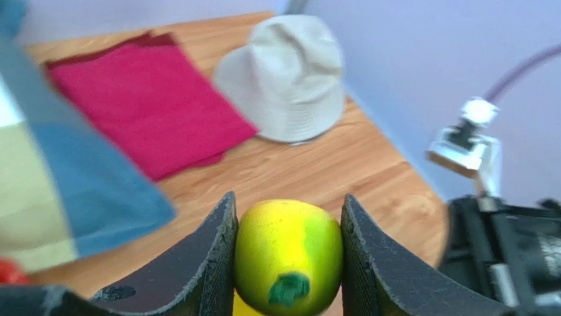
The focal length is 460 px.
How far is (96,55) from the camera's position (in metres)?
0.733

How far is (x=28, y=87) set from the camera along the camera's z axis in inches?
20.06

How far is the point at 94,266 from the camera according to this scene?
54.8 cm

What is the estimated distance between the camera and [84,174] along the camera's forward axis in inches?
18.76

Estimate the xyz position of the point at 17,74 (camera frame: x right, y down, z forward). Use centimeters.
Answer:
(-29.0, -9.3, 51.1)

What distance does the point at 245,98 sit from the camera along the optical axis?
2.530 feet

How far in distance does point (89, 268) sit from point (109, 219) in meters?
0.094

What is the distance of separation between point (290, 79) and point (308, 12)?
0.351 metres

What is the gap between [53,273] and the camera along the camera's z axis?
1.730ft

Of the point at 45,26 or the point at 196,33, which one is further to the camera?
the point at 196,33

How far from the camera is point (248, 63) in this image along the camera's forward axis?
80.8 centimetres

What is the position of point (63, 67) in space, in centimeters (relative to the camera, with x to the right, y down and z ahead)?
(-31.9, -13.3, 68.1)

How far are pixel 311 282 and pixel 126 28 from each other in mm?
790

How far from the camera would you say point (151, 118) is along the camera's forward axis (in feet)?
2.198

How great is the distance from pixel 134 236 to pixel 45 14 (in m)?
0.411

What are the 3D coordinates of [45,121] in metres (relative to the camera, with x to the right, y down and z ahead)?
(-0.246, -0.039, 0.487)

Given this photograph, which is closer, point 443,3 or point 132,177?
point 132,177

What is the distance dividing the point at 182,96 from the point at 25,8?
0.822 feet

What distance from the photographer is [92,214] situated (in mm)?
478

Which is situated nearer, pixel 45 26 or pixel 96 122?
pixel 96 122

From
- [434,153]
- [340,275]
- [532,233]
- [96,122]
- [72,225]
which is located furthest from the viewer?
[96,122]

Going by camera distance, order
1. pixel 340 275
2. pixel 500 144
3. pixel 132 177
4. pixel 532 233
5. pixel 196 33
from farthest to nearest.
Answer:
pixel 196 33
pixel 500 144
pixel 132 177
pixel 532 233
pixel 340 275

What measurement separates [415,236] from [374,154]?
0.170 m
